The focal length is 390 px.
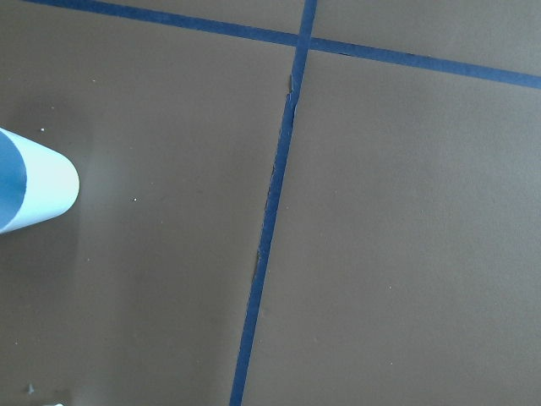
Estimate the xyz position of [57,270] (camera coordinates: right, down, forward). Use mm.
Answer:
(-183, 59, 334)

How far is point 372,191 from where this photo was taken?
0.326m

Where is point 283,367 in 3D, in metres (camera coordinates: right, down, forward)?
(0.010, 0.140, 0.329)

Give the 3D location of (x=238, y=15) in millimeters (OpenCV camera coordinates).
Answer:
(-27, -156, 327)

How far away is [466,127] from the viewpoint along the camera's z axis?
0.323 metres

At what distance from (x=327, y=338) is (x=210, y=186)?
0.162 m

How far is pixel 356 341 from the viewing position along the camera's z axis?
328mm

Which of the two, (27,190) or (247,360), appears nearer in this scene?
(27,190)

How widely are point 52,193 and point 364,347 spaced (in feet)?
0.894

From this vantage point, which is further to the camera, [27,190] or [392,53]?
[392,53]

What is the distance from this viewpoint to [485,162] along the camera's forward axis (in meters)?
0.323

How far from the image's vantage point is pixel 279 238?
329 millimetres

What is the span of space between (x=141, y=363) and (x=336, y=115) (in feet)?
0.874

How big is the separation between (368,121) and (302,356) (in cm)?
20.5

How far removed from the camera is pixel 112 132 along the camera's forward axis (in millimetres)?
331

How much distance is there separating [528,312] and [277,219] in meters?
0.222

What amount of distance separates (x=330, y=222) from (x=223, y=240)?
9.1 cm

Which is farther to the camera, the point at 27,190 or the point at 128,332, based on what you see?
the point at 128,332

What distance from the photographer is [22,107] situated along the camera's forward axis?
1.093 ft

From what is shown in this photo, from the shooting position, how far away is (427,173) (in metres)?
0.324

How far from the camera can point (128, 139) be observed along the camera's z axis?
1.086 feet
